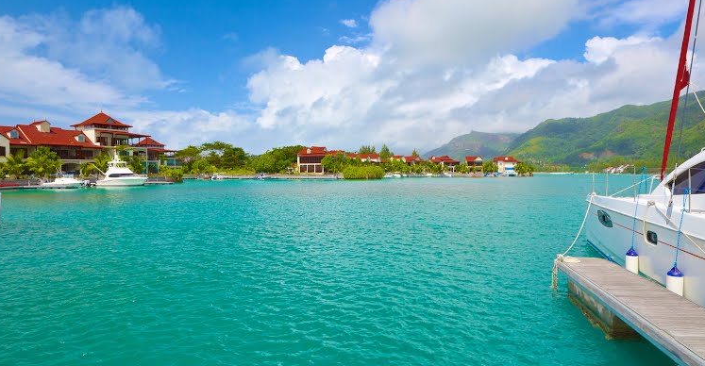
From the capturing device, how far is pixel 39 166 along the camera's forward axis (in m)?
70.9

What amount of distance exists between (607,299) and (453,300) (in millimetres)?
4273

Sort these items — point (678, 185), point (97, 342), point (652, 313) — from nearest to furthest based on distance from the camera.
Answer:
point (652, 313)
point (97, 342)
point (678, 185)

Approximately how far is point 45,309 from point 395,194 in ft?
166

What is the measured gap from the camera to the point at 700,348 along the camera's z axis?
21.1ft

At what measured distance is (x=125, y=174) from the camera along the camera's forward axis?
3097 inches

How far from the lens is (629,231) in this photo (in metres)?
13.3

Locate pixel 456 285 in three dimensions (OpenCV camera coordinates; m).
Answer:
(3.67, 3.60, 13.73)

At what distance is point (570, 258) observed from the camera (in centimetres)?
1282

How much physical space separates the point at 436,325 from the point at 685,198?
7.75m

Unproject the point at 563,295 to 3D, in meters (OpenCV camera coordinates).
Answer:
(6.79, 3.61, 12.38)

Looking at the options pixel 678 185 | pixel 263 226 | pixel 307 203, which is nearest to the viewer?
pixel 678 185

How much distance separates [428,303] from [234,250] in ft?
37.8

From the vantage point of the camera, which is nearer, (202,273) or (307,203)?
(202,273)

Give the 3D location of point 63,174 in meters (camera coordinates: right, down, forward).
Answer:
(-53.20, -1.49, 74.88)

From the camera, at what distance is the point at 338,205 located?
43620 millimetres

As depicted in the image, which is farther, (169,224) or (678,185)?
(169,224)

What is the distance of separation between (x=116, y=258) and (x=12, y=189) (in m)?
63.2

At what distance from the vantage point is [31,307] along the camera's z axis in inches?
477

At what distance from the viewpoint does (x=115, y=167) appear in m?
79.7

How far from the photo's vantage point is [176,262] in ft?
57.6

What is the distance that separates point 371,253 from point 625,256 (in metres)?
10.2

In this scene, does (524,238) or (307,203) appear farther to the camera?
(307,203)
